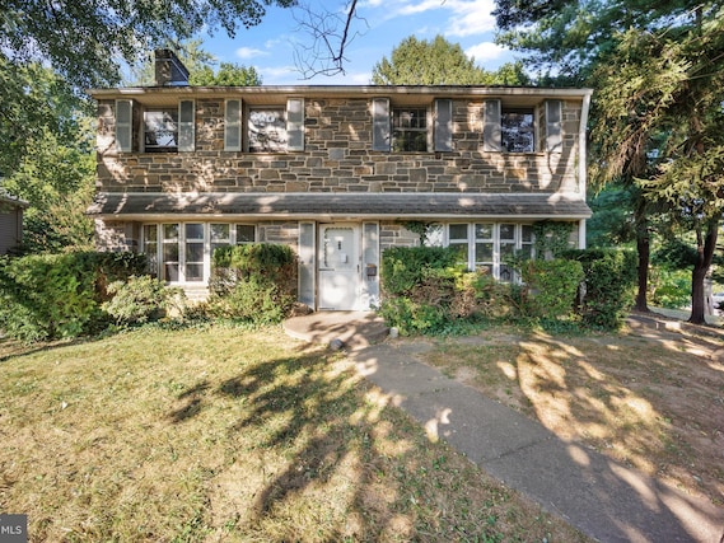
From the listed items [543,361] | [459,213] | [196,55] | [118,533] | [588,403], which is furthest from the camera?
[196,55]

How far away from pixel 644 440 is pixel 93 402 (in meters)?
5.64

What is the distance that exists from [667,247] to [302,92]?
13.2 meters

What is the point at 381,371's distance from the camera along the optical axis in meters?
4.47

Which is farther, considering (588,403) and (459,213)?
(459,213)

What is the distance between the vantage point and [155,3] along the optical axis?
6403 mm

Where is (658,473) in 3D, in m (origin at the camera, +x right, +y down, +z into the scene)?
(2.34, 1.60, 2.68)

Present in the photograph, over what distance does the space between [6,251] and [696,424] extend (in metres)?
18.4

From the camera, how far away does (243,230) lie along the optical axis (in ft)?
27.4

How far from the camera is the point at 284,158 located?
833cm

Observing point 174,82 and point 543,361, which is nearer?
point 543,361

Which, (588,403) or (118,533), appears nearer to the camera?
(118,533)

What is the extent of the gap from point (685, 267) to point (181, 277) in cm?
1659

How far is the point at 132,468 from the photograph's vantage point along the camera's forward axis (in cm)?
246

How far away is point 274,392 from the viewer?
384cm

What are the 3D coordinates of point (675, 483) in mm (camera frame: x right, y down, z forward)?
(2369, 1615, 2574)

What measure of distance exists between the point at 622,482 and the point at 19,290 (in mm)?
9005

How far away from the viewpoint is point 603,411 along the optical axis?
11.7 feet

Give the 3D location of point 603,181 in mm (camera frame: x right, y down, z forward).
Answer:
(6275, -2370, 8729)

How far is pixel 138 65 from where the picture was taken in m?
8.28

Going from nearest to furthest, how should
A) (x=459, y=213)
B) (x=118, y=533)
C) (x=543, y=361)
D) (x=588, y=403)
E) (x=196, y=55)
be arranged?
(x=118, y=533)
(x=588, y=403)
(x=543, y=361)
(x=459, y=213)
(x=196, y=55)

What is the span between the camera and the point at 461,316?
6.60 m

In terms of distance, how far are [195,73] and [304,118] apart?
52.9ft
